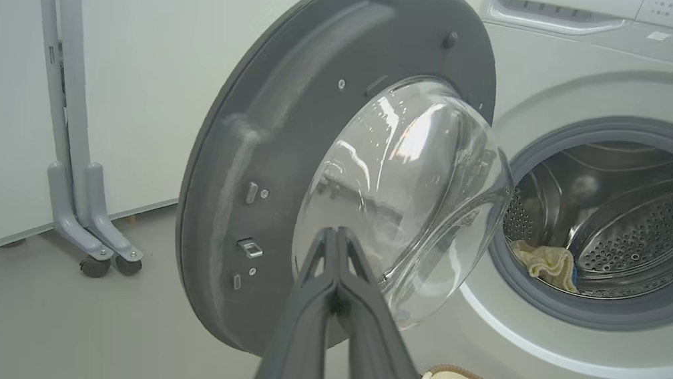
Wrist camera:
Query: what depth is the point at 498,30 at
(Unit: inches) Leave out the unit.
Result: 19.4
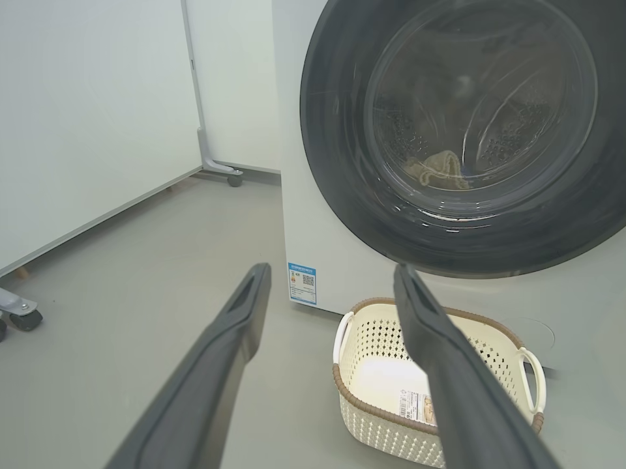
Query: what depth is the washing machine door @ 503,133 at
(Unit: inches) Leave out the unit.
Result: 18.4
